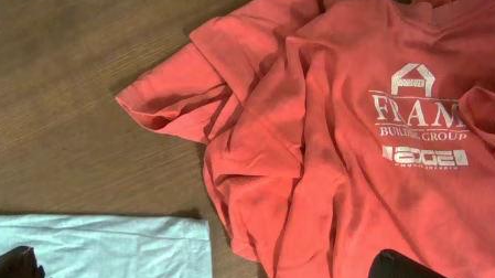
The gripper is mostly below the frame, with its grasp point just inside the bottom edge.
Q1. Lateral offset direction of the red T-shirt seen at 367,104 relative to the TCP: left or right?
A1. Right.

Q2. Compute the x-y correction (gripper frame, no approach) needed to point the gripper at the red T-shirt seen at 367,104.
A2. 0.14 metres to the right; 0.03 metres down.

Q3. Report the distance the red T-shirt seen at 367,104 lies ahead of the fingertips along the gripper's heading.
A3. 0.22 metres.

